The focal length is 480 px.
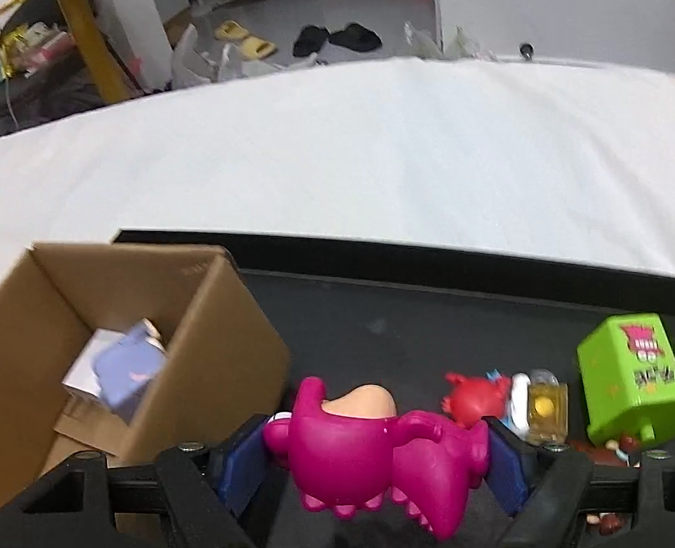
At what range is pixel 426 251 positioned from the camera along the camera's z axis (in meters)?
0.29

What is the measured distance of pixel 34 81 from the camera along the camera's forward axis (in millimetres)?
1255

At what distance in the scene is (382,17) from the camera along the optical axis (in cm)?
193.8

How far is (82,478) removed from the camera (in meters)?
0.08

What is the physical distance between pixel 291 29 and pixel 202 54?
677mm

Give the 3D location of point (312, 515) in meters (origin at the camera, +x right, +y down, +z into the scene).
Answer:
(-0.014, 0.119, 0.215)

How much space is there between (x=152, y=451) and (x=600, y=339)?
207 mm

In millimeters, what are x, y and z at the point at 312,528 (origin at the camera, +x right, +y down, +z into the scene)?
(-14, 124, 210)

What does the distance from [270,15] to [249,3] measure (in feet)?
1.30

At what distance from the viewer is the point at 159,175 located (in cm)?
49.9

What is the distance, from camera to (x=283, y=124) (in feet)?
1.68

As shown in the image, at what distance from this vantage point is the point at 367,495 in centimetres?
11.2

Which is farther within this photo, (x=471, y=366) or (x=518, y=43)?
(x=518, y=43)

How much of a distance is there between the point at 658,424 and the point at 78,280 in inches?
13.08

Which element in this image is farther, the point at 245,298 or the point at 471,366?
the point at 471,366

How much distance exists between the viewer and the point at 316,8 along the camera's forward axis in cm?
219.3

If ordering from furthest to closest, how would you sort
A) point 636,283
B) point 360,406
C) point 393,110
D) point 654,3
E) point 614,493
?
point 654,3 > point 393,110 > point 636,283 > point 360,406 > point 614,493

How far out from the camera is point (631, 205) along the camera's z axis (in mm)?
336

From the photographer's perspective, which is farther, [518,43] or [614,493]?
[518,43]

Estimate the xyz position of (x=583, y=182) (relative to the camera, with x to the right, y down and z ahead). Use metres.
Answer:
(0.211, -0.084, 0.368)

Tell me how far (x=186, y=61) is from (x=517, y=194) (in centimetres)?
139.6

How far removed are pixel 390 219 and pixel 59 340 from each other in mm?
263

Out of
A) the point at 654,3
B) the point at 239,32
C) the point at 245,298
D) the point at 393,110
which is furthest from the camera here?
the point at 239,32
